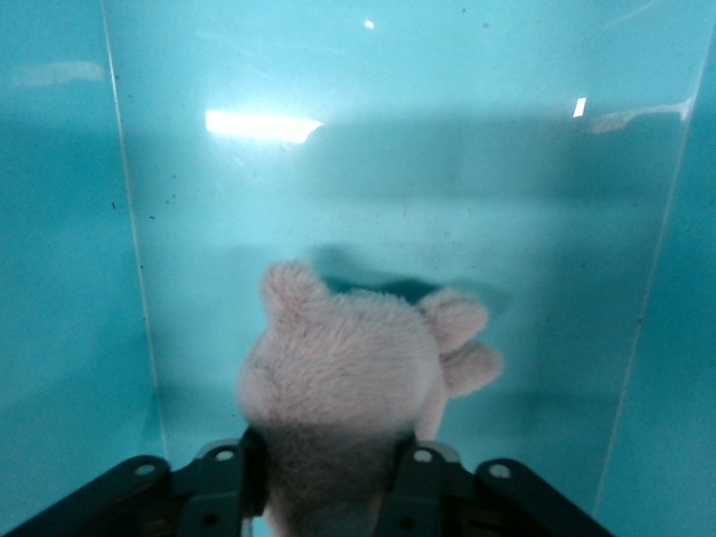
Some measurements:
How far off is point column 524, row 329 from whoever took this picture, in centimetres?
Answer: Approximately 18.8 centimetres.
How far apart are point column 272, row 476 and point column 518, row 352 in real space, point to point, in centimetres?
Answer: Approximately 11.8 centimetres.
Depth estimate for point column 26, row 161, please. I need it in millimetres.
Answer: Approximately 131 millimetres.
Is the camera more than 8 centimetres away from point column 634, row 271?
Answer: Yes.
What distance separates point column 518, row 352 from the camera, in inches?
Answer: Approximately 7.5 inches.
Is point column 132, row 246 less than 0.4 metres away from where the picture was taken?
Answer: Yes.
